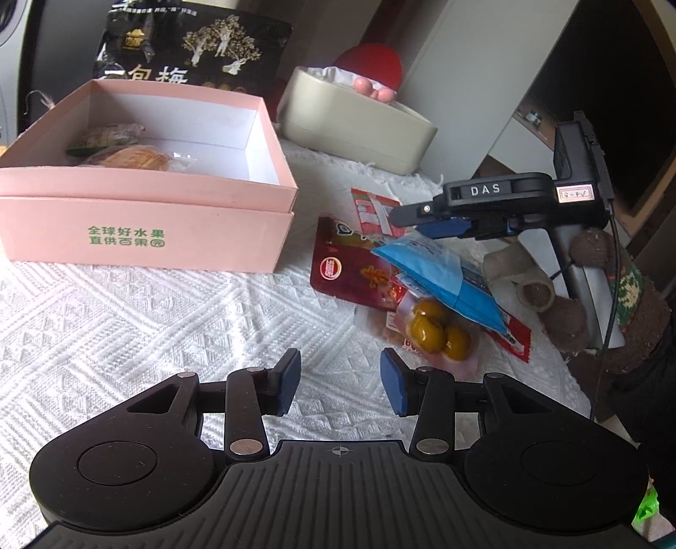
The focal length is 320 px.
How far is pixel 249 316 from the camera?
0.184 meters

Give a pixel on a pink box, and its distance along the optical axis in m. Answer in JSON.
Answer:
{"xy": [148, 236], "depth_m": 0.157}

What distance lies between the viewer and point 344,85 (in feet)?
1.204

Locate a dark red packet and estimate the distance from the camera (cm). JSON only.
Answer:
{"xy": [350, 262], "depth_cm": 25.6}

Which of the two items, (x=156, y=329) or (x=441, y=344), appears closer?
(x=156, y=329)

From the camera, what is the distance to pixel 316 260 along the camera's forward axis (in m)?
0.243

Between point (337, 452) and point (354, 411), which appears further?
point (354, 411)

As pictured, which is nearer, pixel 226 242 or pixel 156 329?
pixel 156 329

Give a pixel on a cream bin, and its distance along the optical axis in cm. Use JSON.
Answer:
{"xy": [358, 127], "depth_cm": 40.0}

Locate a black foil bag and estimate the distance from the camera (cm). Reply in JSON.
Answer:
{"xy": [197, 46], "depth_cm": 27.0}

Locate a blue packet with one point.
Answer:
(434, 270)

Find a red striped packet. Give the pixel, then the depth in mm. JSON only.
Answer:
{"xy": [371, 206], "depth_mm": 356}

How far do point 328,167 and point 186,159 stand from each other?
0.183 meters

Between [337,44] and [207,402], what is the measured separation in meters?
0.859

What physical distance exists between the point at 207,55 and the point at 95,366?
35.2 cm

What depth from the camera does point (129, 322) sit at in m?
0.145

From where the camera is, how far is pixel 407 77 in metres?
0.865

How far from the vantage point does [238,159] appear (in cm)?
30.6

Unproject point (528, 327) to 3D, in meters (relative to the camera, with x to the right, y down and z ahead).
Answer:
(0.221, 0.056, 0.319)

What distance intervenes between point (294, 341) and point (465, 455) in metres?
0.141

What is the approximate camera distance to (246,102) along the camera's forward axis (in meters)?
0.284

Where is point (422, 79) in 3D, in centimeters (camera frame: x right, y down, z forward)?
(27.5, -65.7, 86.9)

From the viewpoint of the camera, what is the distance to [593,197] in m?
0.163
